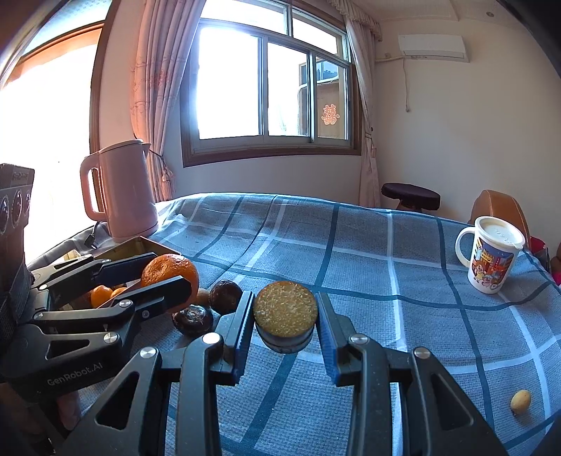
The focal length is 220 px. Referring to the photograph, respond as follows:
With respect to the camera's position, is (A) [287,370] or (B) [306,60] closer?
(A) [287,370]

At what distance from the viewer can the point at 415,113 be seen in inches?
67.56

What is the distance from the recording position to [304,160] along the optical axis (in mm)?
1694

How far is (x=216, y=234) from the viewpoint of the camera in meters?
0.415

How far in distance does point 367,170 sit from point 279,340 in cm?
242.9

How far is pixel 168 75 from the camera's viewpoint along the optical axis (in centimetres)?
73.3

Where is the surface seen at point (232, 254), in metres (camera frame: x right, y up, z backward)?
(-0.085, -0.021, -0.359)

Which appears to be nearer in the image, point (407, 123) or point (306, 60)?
point (306, 60)

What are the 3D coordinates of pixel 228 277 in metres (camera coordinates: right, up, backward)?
(-0.077, -0.051, -0.294)

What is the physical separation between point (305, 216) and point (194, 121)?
1.091 m

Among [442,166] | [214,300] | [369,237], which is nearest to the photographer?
[214,300]

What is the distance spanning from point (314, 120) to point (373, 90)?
1065 mm

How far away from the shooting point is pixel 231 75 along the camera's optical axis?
112.8 centimetres

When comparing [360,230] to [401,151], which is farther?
[401,151]

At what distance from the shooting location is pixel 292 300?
0.108 m

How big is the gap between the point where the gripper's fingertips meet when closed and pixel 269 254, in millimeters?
212

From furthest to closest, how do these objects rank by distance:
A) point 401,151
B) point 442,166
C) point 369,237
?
point 401,151, point 442,166, point 369,237

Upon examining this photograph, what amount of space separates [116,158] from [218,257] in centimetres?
33.3

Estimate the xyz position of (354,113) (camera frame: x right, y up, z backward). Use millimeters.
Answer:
(768, 1381, -1928)

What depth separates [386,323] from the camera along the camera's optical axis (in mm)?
204

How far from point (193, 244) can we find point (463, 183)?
243.4cm

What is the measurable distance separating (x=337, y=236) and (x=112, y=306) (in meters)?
0.344

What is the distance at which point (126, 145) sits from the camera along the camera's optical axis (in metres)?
0.345

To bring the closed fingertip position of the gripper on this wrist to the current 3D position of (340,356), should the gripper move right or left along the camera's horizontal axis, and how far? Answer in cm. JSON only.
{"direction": "right", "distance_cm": 2.0}

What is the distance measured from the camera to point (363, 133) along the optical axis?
205.4 cm

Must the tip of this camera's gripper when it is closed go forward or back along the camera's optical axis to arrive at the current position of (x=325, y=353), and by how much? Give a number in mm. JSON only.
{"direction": "back", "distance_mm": 48}

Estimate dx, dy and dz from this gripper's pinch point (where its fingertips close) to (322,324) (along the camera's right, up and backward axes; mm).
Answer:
(17, -2, 36)
